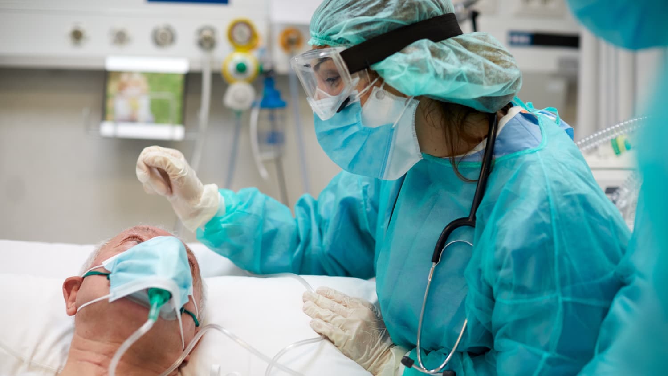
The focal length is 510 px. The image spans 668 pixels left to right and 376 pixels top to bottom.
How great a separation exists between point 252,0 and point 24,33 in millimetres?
1030

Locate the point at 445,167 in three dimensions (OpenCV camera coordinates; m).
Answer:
(0.24, -0.05, 1.12)

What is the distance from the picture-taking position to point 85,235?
8.36 ft

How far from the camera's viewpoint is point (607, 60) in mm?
2473

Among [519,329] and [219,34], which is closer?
[519,329]

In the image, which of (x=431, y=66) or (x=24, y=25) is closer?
(x=431, y=66)

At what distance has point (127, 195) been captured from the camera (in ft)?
8.29

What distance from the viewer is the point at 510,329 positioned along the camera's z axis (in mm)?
955

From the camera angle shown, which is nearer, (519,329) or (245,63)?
(519,329)

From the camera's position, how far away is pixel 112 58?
231 centimetres

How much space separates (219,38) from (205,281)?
4.44 ft

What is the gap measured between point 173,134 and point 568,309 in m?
1.92

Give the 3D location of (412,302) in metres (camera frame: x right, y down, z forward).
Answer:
(0.17, 0.25, 1.13)

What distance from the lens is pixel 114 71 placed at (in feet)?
7.68

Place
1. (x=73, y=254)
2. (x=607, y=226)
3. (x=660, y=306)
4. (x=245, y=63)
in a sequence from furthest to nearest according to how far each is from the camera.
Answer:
(x=245, y=63) → (x=73, y=254) → (x=607, y=226) → (x=660, y=306)

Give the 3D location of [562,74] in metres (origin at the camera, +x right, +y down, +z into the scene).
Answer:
(1.18, -0.59, 2.63)

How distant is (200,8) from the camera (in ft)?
7.82

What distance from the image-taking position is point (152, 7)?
7.73 ft

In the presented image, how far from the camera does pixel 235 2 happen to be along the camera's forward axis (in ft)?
7.89

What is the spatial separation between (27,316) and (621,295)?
1.32 meters

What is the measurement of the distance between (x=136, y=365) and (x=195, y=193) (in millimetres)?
503

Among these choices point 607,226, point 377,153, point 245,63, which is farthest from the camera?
point 245,63

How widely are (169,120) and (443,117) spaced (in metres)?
1.62
